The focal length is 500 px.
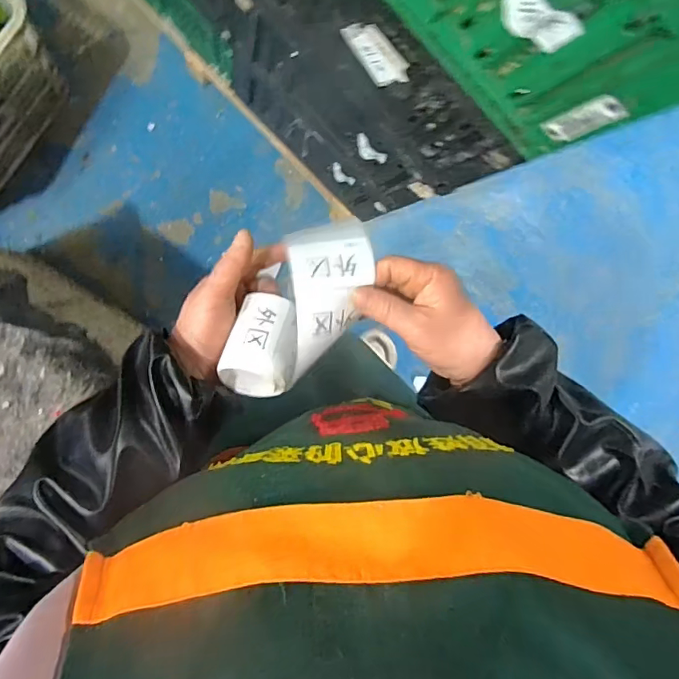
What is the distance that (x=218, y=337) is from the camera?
0.372 m

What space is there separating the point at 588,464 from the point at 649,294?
1.315 meters

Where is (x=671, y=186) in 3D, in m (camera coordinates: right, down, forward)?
(0.871, -0.413, 1.382)

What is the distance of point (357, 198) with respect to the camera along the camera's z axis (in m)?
1.020

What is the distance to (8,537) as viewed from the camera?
0.298 metres

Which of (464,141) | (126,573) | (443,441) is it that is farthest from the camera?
(464,141)

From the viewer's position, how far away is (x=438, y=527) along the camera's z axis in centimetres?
23.7

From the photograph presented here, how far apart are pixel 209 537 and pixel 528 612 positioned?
13.5cm

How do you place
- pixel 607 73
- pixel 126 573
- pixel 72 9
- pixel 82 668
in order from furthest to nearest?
pixel 72 9
pixel 607 73
pixel 126 573
pixel 82 668

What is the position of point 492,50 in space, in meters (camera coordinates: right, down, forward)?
(0.130, -0.252, 0.431)

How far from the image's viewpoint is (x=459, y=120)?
54.6 centimetres

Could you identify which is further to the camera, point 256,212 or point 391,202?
point 256,212

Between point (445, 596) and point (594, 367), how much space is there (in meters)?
1.404

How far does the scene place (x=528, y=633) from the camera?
0.659 ft

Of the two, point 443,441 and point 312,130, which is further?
point 312,130

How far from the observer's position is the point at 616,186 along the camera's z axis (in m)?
1.356

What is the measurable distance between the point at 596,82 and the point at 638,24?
5.9cm

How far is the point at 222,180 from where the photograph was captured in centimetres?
117.7

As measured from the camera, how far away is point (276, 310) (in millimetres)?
380

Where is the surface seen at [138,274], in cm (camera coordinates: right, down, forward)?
(-47.5, -15.6, 113.8)

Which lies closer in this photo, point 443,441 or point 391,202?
point 443,441

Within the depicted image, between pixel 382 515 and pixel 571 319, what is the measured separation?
1.343 metres

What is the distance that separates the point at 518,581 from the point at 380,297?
7.88 inches
